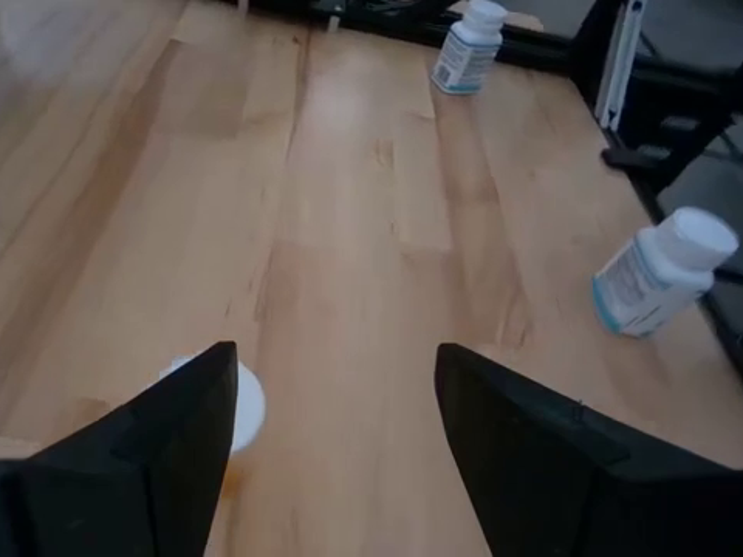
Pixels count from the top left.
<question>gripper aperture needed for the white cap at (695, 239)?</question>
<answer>Close to 1.5 inches.</answer>
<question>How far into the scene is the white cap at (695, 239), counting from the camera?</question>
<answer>Roughly 11.8 inches from the viewpoint.</answer>
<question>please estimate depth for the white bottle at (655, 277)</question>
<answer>The white bottle at (655, 277) sits about 12.5 inches away.</answer>
